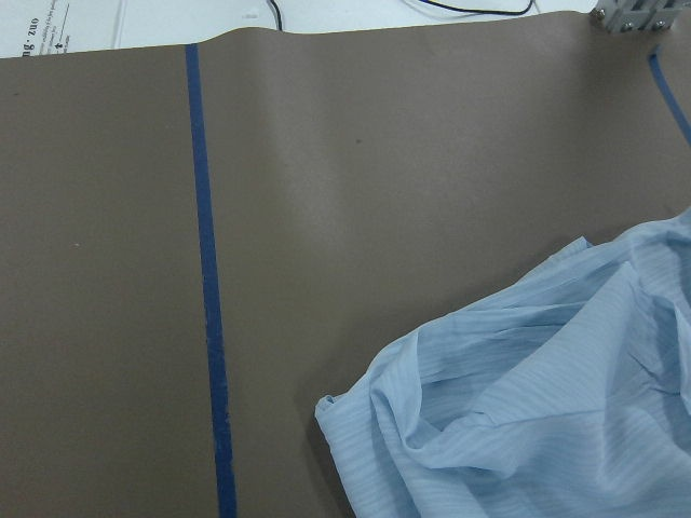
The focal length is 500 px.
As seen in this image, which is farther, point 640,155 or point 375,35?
point 375,35

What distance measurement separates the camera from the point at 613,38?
0.453 m

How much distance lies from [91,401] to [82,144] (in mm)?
189

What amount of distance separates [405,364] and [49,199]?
0.268 m

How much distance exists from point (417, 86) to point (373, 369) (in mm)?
241

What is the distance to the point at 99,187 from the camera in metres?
0.355

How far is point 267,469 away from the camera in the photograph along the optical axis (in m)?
0.288

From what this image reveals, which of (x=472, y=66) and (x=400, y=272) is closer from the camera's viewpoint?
(x=400, y=272)

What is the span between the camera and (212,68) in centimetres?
40.6

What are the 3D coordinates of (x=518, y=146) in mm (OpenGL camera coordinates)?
(136, 92, -397)

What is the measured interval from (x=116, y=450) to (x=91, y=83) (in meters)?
0.277

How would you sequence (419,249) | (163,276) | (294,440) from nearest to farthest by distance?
(294,440), (163,276), (419,249)

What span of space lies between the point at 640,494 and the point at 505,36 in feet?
1.219

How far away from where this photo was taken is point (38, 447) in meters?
0.283

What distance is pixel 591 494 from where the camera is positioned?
0.946 feet

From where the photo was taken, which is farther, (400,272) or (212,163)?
(212,163)

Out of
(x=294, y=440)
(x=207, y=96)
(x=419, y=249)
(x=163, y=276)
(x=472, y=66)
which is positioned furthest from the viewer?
(x=472, y=66)

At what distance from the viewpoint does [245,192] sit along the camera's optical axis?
362 millimetres

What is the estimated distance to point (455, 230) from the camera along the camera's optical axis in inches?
14.24

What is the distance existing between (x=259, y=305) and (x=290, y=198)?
0.084 metres

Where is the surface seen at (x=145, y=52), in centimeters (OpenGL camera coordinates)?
(-16.4, 17.1, -40.8)

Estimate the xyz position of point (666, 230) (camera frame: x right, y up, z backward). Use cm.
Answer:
(23.8, 2.3, -37.2)

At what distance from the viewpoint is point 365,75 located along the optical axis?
1.364 ft
